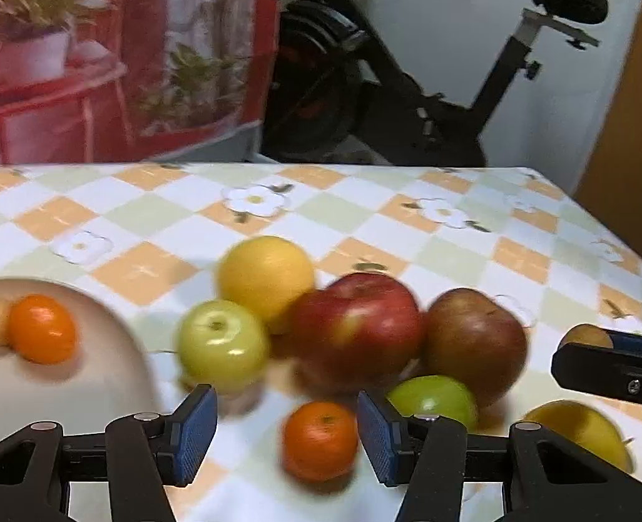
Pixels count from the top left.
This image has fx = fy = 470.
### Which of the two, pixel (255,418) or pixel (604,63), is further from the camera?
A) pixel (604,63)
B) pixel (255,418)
A)

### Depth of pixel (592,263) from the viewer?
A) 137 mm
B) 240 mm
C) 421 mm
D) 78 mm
C)

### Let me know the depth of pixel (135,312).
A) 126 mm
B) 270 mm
B)

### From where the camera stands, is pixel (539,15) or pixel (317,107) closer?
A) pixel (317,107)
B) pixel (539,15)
B)

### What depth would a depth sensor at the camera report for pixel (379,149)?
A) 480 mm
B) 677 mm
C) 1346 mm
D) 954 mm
C)

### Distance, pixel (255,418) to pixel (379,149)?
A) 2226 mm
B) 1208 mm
B)

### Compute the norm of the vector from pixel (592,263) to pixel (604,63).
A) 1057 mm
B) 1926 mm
A)

